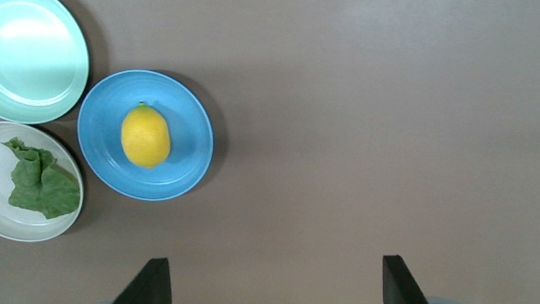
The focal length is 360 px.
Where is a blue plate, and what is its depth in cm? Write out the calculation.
Pixel: (119, 93)
Opposite edges: (78, 135), (212, 135)
Size in the image = 212 − 78 = 134 px
Physical size ≈ 19.7 cm
Distance from the camera = focal length × physical size / size in the image = 360 × 19.7 / 134 = 52.9 cm
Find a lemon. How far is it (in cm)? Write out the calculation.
Pixel: (144, 130)
Opposite edges: (125, 117), (165, 158)
Size in the image = √((165 − 125)² + (158 − 117)²) = 57 px
Physical size ≈ 7.6 cm
Distance from the camera = focal length × physical size / size in the image = 360 × 7.6 / 57 = 48.0 cm
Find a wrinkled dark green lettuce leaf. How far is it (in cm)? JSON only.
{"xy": [47, 189], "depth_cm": 54.9}
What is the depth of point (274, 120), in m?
0.537
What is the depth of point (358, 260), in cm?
59.4
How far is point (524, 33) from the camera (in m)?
0.493
